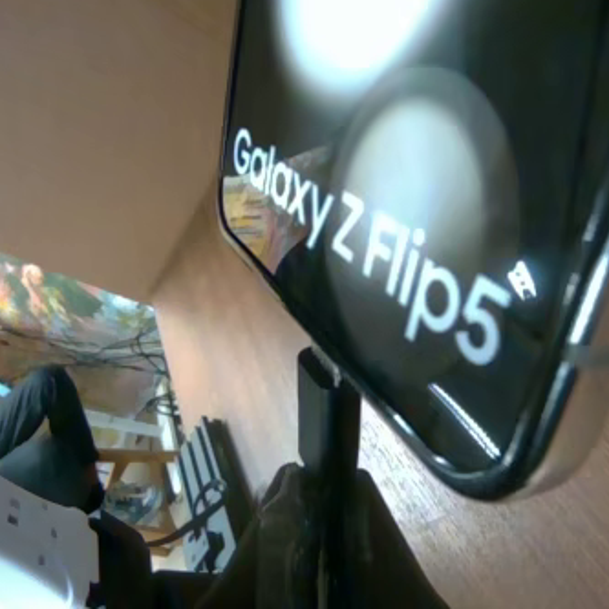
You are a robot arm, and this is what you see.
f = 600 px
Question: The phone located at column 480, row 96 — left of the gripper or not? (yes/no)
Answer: no

